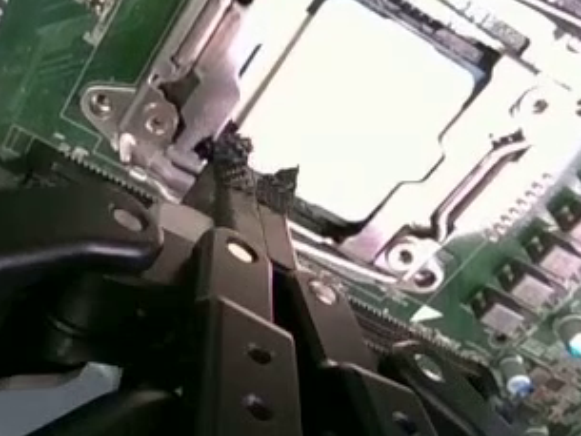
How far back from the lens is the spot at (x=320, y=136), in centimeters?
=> Roughly 17.1 centimeters.
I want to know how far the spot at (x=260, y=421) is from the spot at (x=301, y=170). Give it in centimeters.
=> About 10.0 centimeters, straight-line.
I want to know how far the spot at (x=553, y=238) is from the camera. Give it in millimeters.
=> Maybe 195 millimeters.
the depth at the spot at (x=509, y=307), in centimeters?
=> That's 20.3 centimeters.
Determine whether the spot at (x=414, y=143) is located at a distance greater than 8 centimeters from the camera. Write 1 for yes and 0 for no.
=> 1
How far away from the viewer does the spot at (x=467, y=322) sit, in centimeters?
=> It's roughly 21.3 centimeters from the lens.
